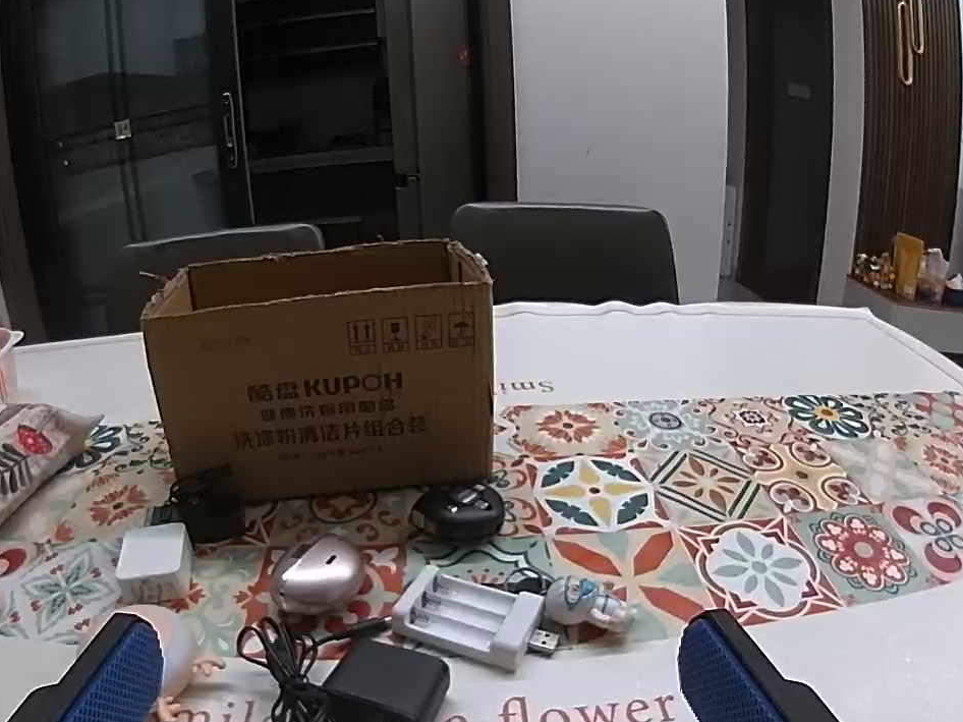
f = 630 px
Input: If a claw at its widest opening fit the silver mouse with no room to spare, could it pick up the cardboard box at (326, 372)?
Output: No
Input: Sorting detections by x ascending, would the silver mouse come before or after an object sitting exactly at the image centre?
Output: Before
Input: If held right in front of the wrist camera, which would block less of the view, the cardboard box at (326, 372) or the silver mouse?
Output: The silver mouse
